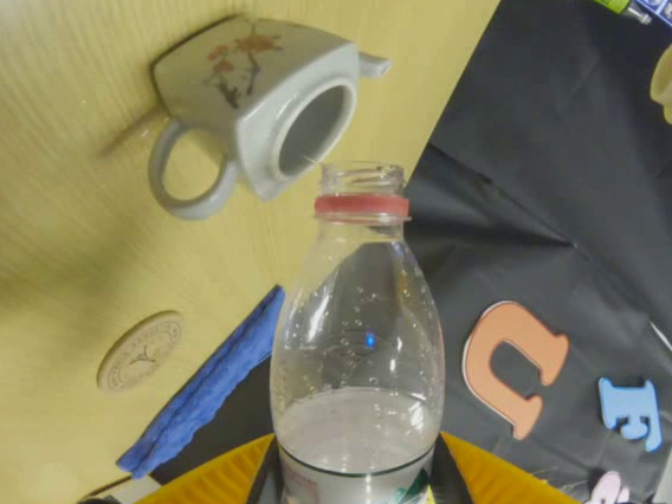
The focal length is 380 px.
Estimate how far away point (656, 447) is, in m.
0.85
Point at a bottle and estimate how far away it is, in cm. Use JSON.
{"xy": [357, 350], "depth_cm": 11.0}
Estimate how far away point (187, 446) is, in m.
0.54
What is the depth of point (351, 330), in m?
0.11
